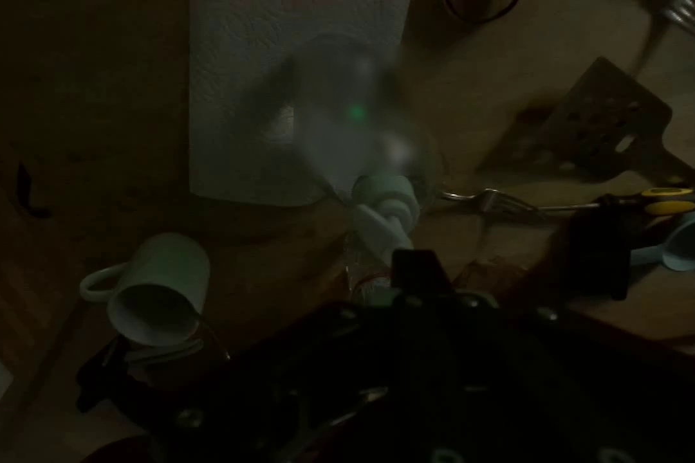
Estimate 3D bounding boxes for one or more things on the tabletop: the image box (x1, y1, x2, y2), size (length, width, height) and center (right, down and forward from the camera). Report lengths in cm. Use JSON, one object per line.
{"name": "white mug", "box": [79, 233, 210, 358], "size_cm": [10.4, 8.2, 9.9], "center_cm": [-19.2, 4.8, 45.8]}

